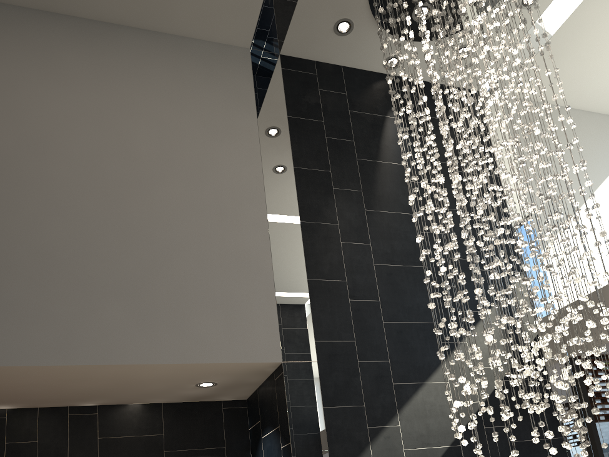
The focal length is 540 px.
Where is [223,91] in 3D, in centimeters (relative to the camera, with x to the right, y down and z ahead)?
(-74, -120, 534)

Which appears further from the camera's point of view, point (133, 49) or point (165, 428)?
point (133, 49)

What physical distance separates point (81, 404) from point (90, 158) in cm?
211

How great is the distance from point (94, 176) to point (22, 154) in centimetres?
53

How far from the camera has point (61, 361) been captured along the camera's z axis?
365cm

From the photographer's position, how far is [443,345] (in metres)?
4.74

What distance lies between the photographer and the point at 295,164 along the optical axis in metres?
5.20

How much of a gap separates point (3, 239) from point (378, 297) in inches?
117

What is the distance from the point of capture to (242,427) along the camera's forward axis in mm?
5043

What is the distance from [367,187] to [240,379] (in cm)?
218

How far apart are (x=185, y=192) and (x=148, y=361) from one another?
149 cm

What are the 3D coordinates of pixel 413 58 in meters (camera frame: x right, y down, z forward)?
(1.11, -1.67, 6.07)

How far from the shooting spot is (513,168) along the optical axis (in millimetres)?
4213

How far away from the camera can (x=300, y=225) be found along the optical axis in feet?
16.0

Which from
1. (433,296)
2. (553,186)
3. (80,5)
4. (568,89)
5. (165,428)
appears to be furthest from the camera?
(568,89)

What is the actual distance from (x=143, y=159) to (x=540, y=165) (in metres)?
3.03

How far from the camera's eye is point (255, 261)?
4551 mm

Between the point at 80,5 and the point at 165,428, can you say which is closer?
the point at 165,428

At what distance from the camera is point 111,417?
15.5 feet

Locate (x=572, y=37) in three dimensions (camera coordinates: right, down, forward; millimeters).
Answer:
(2713, -1869, 6083)

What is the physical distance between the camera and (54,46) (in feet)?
16.3

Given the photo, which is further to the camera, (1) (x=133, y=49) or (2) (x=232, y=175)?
(1) (x=133, y=49)

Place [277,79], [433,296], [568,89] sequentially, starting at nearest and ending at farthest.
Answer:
1. [433,296]
2. [277,79]
3. [568,89]
